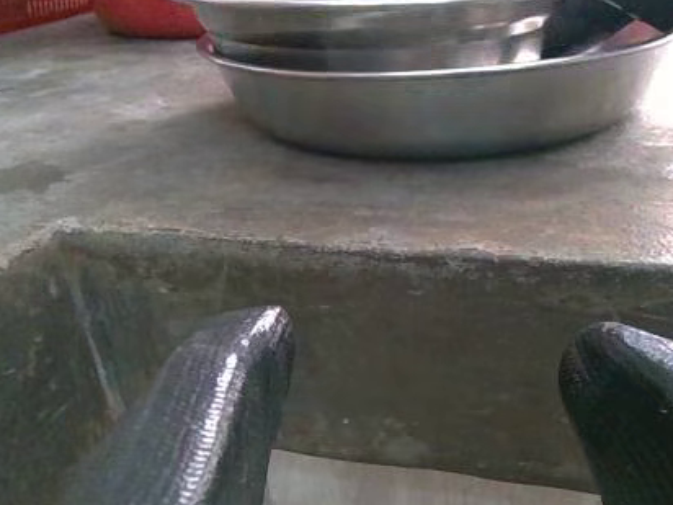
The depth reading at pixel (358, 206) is 7.6 inches.
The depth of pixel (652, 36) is 8.8 inches.
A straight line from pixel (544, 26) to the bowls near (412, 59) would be 1.9 inches long.
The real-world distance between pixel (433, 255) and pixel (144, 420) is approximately 4.2 inches.
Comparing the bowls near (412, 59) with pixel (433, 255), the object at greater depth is the bowls near (412, 59).
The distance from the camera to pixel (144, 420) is 2.7 inches.
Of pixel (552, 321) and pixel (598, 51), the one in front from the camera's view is pixel (552, 321).
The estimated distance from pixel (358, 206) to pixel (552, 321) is 2.5 inches.
